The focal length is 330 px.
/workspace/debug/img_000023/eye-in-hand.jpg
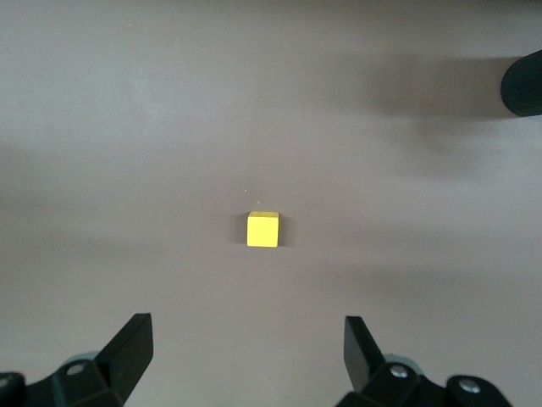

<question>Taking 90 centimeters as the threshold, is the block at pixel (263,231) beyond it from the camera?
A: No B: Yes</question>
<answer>A</answer>
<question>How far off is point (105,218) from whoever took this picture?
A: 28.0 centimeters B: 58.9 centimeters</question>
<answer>B</answer>
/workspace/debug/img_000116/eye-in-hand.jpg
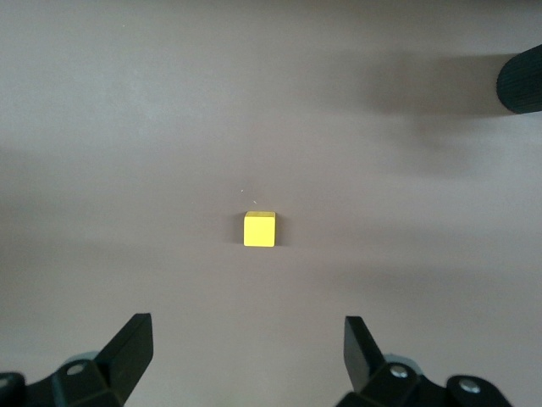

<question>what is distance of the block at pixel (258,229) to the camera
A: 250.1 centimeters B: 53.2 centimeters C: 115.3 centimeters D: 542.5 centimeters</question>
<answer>B</answer>
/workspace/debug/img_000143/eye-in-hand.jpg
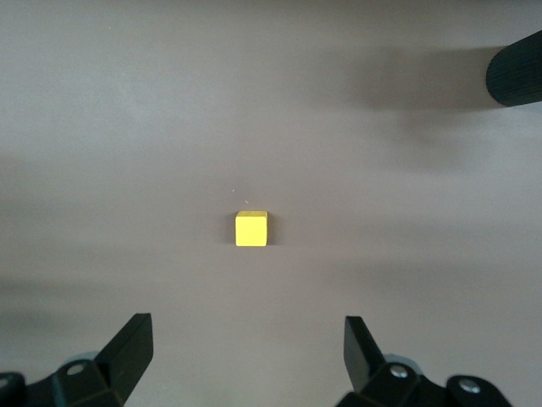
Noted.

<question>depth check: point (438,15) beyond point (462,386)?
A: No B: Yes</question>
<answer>B</answer>
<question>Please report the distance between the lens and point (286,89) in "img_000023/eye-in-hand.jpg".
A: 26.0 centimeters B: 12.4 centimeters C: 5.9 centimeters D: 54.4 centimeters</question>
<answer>D</answer>
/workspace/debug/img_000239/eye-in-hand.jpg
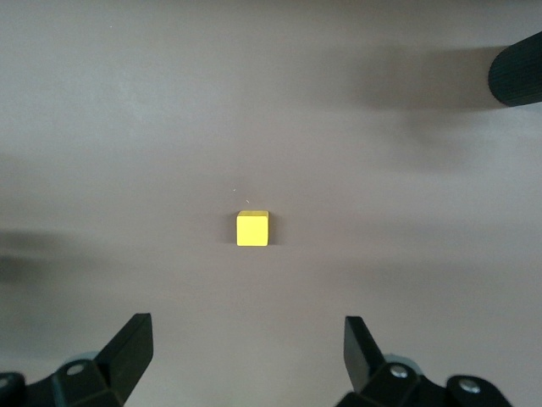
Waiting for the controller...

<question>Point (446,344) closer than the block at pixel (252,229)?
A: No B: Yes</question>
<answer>A</answer>
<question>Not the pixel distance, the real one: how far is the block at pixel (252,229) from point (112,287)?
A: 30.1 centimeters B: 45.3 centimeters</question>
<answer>A</answer>
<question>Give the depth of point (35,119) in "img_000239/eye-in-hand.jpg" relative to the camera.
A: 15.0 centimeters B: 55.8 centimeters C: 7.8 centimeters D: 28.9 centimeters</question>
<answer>B</answer>
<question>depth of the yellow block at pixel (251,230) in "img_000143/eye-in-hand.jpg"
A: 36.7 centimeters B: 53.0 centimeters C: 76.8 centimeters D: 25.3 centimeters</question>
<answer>B</answer>
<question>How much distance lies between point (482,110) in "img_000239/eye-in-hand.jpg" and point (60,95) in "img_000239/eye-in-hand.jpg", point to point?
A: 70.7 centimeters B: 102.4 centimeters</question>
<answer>A</answer>
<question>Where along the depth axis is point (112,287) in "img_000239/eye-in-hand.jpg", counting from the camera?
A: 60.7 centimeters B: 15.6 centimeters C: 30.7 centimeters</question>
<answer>A</answer>
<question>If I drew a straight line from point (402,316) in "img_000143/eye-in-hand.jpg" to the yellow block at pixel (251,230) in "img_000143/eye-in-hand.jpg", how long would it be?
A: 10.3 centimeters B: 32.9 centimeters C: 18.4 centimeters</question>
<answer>B</answer>
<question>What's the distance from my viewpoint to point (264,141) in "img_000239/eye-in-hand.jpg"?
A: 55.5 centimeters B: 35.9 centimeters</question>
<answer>A</answer>
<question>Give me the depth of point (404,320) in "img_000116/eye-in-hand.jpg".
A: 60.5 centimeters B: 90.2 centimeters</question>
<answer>A</answer>
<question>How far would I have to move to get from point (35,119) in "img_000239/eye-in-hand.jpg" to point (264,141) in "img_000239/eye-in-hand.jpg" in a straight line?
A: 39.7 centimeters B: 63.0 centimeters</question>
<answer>A</answer>
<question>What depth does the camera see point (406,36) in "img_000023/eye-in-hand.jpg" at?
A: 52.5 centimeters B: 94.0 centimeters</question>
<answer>A</answer>
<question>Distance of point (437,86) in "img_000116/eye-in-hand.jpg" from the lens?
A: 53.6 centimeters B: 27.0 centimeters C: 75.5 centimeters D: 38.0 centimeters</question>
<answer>A</answer>
